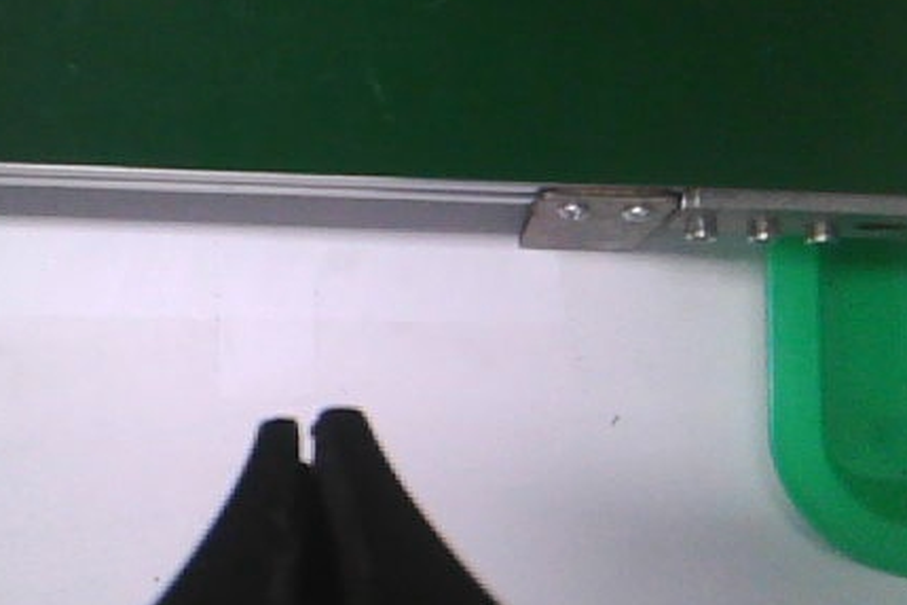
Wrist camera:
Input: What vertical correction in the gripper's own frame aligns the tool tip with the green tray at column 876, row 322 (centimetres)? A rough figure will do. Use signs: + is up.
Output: -7
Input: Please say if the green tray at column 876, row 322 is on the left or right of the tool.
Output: right
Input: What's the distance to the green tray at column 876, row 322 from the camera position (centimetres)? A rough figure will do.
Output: 31
